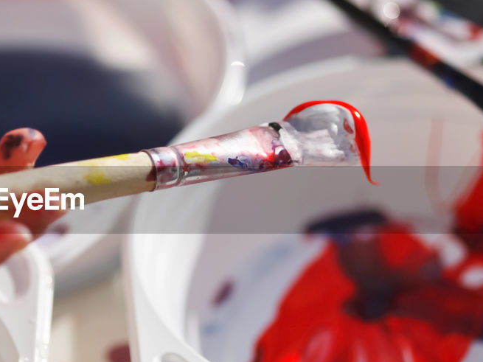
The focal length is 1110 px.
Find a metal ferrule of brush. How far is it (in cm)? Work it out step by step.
Location: (220, 156)
Opposite edges: (155, 168), (285, 147)
Apparent size = √((285 − 155)² + (168 − 147)²) = 132 px
Physical size ≈ 3.6 cm
Depth = focal length × physical size / apparent size = 1110 × 3.6 / 132 = 30.3 cm
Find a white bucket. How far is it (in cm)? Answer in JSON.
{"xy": [29, 15], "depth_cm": 50.0}
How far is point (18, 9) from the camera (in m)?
0.50
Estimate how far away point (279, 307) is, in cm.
39.3
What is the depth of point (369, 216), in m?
0.42
